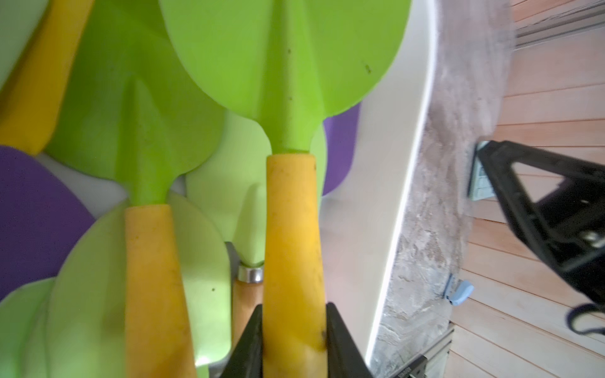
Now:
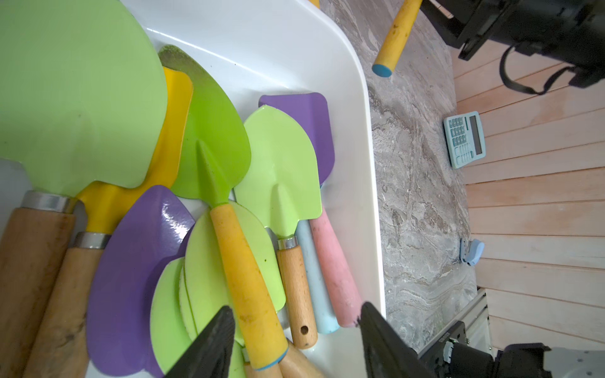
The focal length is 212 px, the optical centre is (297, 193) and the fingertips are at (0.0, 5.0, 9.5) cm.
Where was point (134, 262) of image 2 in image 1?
out of view
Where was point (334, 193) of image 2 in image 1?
[337, 213]
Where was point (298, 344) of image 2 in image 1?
out of view
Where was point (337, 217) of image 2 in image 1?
[333, 246]
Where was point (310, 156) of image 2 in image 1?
[318, 158]
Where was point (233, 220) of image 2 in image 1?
[160, 235]
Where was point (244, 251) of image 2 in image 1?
[166, 294]
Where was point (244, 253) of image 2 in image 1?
[165, 299]
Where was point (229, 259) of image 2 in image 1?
[136, 305]
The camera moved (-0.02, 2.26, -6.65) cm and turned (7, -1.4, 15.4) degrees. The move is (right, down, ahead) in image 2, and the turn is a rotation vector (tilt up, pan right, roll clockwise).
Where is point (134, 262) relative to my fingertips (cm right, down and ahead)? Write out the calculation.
In image 1: out of view, so can't triangulate
Estimated depth: about 11.8 cm
Right of the camera: about -9.1 cm
Down from the camera: about 3.6 cm
From the fingertips = (right, down, depth) - fingertips = (-9.1, 3.6, 11.8) - (0.0, 5.0, 9.5) = (-9.1, -1.4, 2.3) cm
Would closing now pinch that exact spot? no
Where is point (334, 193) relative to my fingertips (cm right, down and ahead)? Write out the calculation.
In image 1: (337, 213)
Lens distortion: small
With the camera's turn undone = (337, 213) rotated by (-7, 1.4, -15.4) degrees = (350, 227)
Shift in y = 227 - 193 = 34 px
Pixels from centre = 227 - 193 = 34 px
Depth = (focal length * move down - pixels from centre * move ahead) / shift = (212 * 2.26 - 34 * (-6.65)) / 34 = (479.12 - (-226.1)) / 34 = 705.22 / 34 = 20.7 cm
Right of the camera = (x - centre x) * depth / focal length = (334 - 297) * 20.7 / 212 = 3.6 cm
Down from the camera = (y - centre y) * depth / focal length = (193 - 193) * 20.7 / 212 = 0.0 cm
From the fingertips = (right, down, depth) - fingertips = (3.6, 0.0, 20.7) - (0.0, 5.0, 9.5) = (3.6, -5.0, 11.2) cm
Would closing now pinch that exact spot? no
